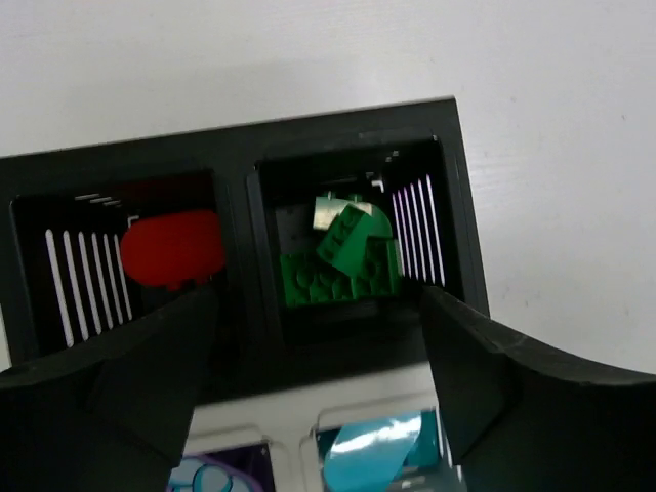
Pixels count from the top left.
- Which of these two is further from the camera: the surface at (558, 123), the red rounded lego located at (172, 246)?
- The surface at (558, 123)
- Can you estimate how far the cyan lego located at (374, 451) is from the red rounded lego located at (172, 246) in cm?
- ~15.2 cm
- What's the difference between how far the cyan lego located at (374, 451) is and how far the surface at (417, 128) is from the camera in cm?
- ~4.0 cm
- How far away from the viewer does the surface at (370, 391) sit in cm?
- ~16.3 cm
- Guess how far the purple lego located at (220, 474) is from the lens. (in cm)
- ~19.7 cm
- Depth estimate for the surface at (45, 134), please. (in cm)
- ~26.9 cm
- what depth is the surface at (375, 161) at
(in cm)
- ~19.5 cm
